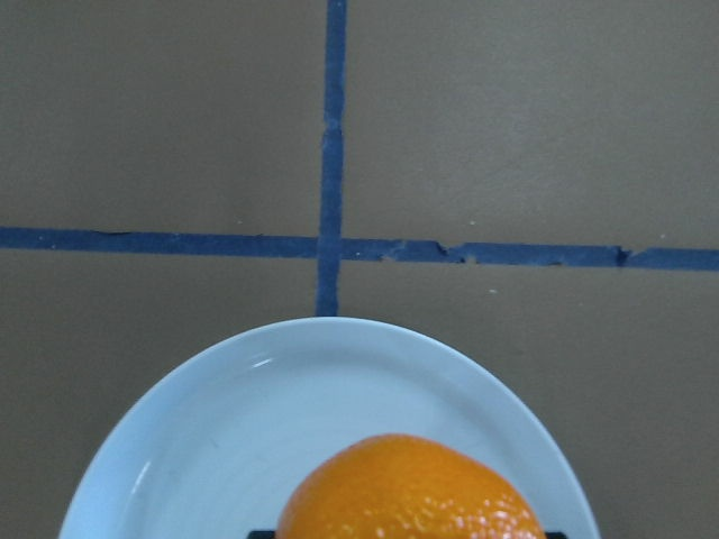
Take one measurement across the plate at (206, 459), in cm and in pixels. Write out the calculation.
True span ≈ 15.9 cm
Edge pixels: (115, 428), (544, 428)
Apparent span = 544 - 115 = 429 px
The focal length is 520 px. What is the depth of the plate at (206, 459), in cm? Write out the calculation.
Distance from the camera = focal length · true span / apparent span = 520 · 15.9 / 429 = 19.3 cm
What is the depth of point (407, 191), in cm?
23.4
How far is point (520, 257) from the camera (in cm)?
22.6
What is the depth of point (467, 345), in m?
0.216
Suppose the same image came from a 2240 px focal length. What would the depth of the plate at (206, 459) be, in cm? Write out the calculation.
Distance from the camera = focal length · true span / apparent span = 2240 · 15.9 / 429 = 83.0 cm
